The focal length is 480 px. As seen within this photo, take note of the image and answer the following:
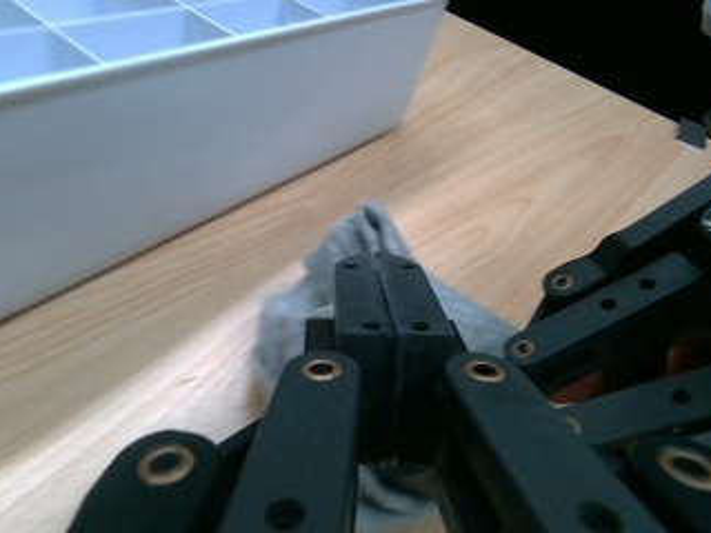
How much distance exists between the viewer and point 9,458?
4.78 inches

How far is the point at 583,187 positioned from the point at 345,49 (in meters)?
0.178

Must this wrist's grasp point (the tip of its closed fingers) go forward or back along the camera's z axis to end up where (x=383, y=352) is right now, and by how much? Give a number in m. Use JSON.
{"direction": "back", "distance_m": 0.038}

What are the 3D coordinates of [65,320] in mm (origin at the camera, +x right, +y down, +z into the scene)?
(-96, 18, 153)

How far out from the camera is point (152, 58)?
5.00 inches

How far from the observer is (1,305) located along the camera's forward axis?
0.461 feet

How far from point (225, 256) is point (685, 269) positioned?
0.488 feet

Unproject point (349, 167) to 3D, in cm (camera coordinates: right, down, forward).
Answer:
(-0.4, -5.2, 25.5)

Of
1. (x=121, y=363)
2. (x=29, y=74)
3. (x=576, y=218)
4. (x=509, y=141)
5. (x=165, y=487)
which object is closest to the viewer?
(x=165, y=487)

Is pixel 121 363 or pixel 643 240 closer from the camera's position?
pixel 643 240

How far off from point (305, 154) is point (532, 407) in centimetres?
18.4

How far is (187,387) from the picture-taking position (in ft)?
0.486

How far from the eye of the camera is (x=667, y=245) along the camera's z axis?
129mm

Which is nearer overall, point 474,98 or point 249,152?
point 249,152

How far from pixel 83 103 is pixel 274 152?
0.091m

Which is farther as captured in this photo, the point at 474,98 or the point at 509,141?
the point at 474,98

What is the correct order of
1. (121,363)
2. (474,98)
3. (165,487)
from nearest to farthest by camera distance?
(165,487) → (121,363) → (474,98)

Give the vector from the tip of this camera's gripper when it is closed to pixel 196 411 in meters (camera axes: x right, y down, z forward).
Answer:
(-0.052, 0.038, 0.030)

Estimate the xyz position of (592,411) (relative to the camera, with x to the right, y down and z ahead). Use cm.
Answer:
(4.3, 2.6, 8.9)

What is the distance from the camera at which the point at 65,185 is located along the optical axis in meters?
0.132

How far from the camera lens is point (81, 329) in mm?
152

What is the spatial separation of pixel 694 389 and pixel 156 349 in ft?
0.469

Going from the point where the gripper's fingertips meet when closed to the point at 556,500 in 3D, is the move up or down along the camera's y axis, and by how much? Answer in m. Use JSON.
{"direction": "down", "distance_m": 0.016}

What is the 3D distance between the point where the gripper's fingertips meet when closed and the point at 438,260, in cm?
11.1

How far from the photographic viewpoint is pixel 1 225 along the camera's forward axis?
12.4 cm

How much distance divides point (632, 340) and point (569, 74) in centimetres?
38.5

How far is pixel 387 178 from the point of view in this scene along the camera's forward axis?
0.256 meters
